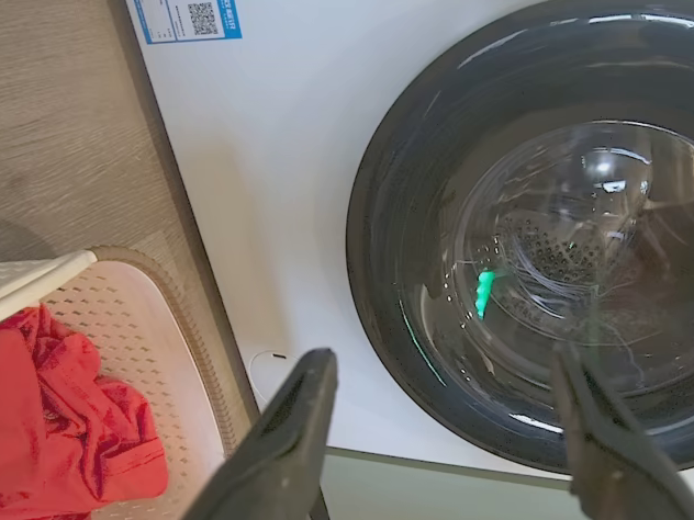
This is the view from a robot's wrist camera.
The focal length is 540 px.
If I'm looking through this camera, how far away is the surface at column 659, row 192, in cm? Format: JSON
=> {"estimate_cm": 44}
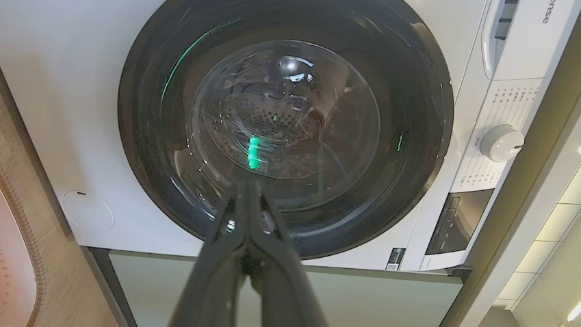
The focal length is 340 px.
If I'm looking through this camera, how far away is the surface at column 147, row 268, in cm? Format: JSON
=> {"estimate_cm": 76}
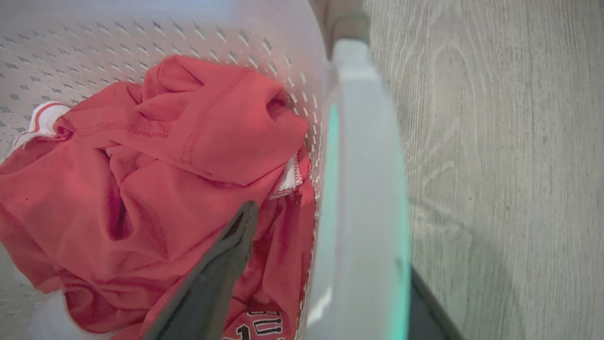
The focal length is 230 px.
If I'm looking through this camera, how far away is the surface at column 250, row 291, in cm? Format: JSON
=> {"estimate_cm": 17}
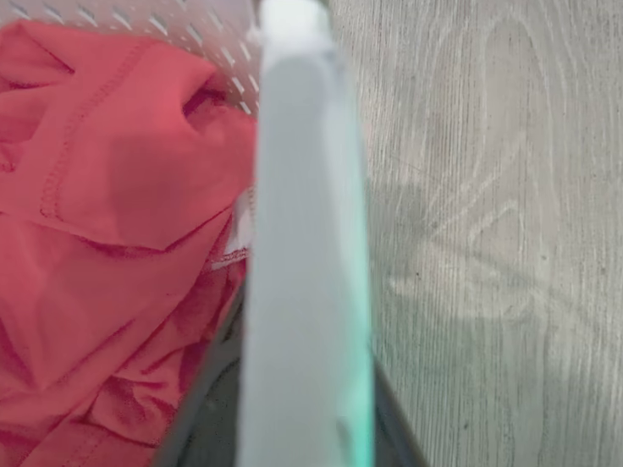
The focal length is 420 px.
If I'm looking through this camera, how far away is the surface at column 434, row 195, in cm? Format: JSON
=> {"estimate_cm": 25}
